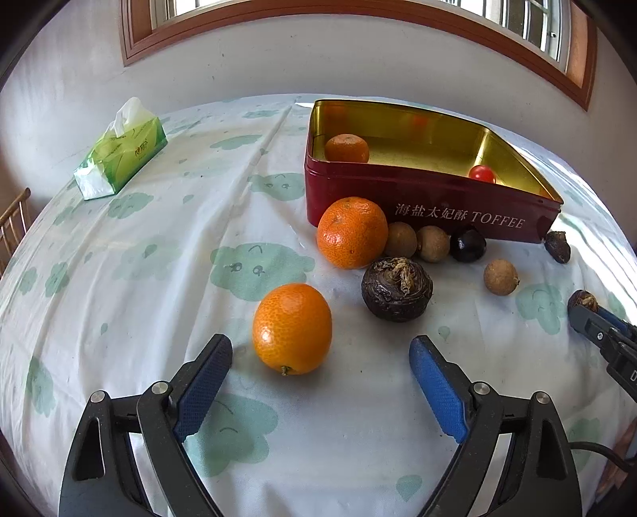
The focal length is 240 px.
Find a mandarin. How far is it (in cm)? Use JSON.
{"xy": [293, 318], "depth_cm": 9.2}
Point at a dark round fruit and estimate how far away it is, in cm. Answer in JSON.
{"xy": [397, 289], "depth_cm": 11.3}
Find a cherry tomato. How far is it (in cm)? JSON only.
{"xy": [481, 173], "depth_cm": 19.0}
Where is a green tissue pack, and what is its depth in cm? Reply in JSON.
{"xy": [133, 137], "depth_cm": 22.6}
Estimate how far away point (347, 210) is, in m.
0.13
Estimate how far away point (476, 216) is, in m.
0.15
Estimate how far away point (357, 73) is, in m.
0.46
